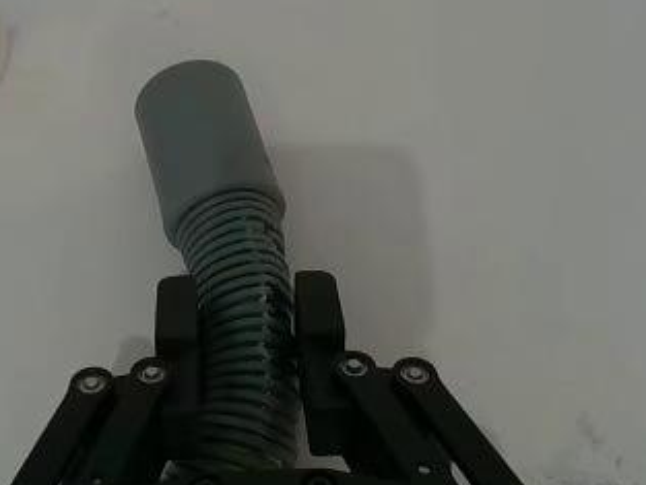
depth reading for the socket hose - 17 centimetres.
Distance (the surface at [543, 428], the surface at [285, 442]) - 5 centimetres.
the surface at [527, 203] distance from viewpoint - 18 centimetres.
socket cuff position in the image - [195, 139]
